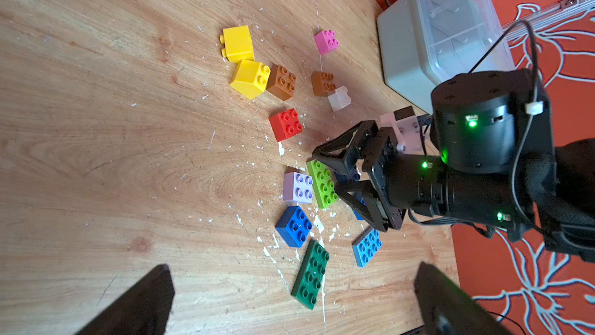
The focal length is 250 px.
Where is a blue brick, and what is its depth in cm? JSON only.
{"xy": [294, 226], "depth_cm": 28.4}
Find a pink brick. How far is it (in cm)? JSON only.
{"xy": [325, 40], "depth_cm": 41.6}
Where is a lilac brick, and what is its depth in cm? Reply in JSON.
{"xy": [296, 182], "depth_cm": 30.6}
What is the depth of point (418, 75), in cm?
52.5
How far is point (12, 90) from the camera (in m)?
0.166
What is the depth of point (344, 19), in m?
0.519
